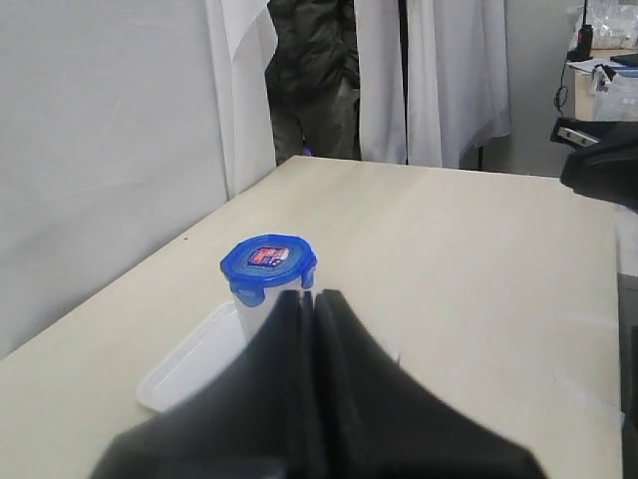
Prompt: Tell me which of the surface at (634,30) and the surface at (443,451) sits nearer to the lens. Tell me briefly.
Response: the surface at (443,451)

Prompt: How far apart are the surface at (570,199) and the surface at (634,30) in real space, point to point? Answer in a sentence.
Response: I'd say 146.3 cm.

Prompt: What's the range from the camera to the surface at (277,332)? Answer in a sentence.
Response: The depth is 9.1 cm.

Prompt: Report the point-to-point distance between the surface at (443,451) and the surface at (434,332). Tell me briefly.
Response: Approximately 58.3 cm.

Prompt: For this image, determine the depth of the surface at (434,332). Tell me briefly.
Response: Depth: 60.9 cm.

